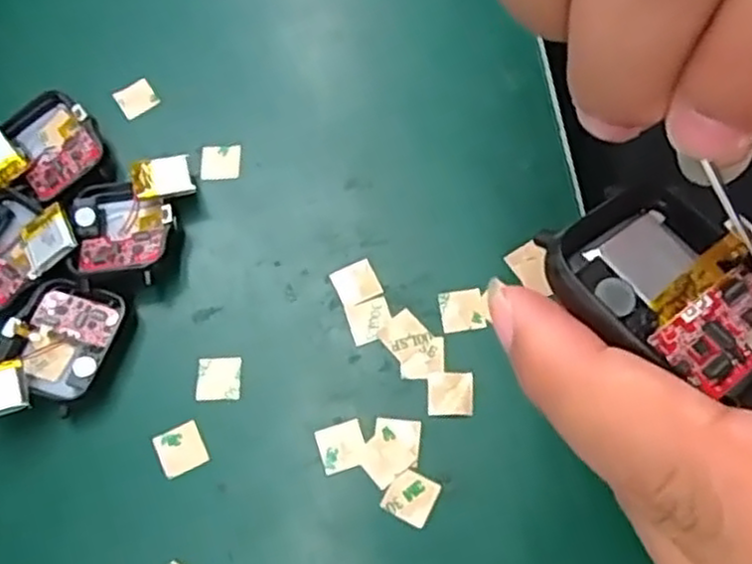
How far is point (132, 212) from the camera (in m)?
0.276
